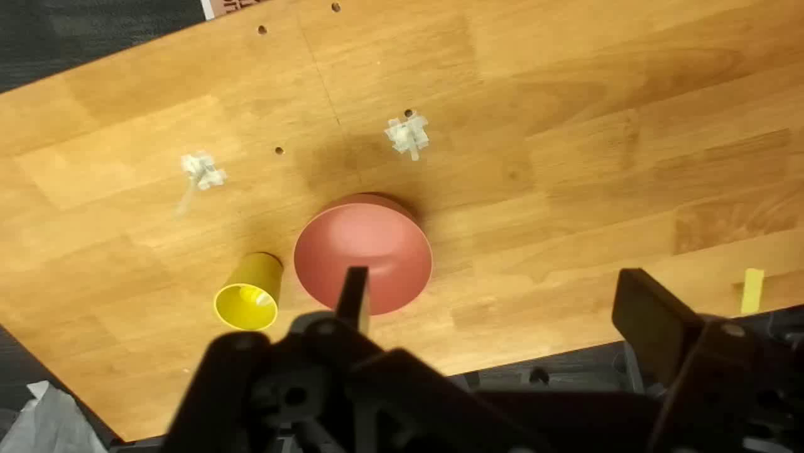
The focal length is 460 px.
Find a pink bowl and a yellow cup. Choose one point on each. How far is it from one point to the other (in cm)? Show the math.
Pink bowl: pixel (364, 231), depth ≈ 59.9 cm
Yellow cup: pixel (247, 309), depth ≈ 60.8 cm
Offset in the image plane ≈ 18.6 cm
Depth offset = 60.8 - 59.9 = 0.9 cm
Distance = sqrt(offset in the image plane^2 + depth offset^2) = sqrt(18.6^2 + 0.9^2) = 18.6 cm
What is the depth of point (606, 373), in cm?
186.2
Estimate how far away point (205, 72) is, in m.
0.500
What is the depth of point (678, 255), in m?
0.632
